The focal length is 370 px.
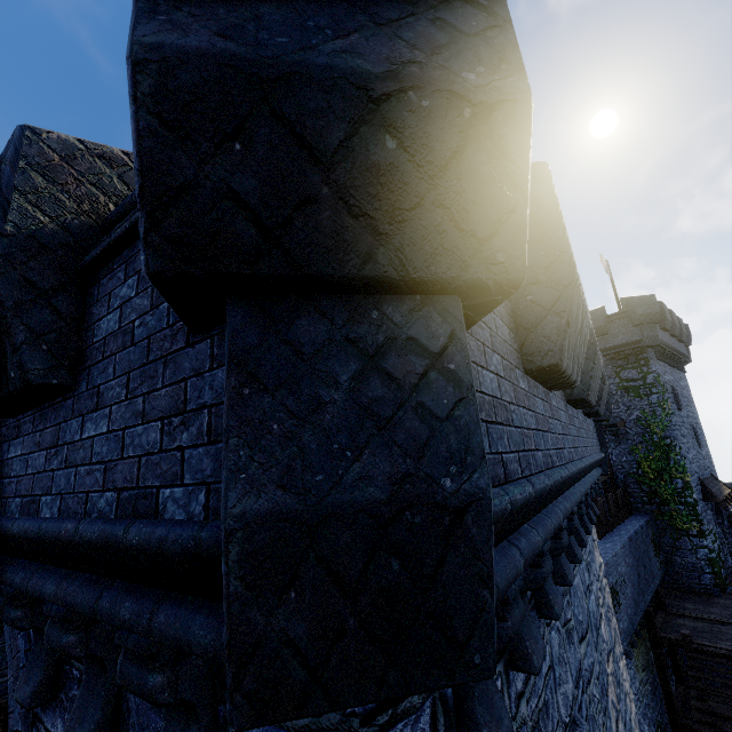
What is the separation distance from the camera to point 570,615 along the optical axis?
462cm

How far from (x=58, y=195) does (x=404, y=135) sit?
263cm

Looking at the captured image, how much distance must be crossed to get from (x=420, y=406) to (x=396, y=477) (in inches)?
10.1

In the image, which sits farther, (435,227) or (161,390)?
(161,390)

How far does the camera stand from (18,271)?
2264 millimetres

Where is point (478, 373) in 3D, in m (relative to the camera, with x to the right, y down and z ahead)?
(0.58, 0.04, 1.90)

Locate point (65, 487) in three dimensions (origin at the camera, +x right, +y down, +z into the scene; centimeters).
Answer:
(-179, 73, 219)

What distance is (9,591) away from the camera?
8.94ft

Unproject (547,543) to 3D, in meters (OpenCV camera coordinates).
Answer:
(1.40, 1.37, 2.82)

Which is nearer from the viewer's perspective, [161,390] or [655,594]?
[161,390]

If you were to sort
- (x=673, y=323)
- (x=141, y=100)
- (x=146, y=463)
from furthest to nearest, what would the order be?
1. (x=673, y=323)
2. (x=146, y=463)
3. (x=141, y=100)

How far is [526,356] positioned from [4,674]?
7.65m

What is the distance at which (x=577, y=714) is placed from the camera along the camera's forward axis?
381 cm

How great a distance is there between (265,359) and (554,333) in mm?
2433

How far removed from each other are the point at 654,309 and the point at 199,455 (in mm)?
28461

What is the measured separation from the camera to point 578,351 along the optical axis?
342 cm

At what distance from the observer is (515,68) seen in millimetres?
1352

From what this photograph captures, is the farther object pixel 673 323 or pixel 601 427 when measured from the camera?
pixel 673 323

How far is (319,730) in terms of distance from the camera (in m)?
1.54

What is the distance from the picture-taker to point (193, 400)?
5.12 ft

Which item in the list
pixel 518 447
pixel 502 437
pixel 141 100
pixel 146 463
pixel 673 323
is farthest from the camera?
pixel 673 323

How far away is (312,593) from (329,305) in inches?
37.3

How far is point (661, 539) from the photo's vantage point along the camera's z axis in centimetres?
2147
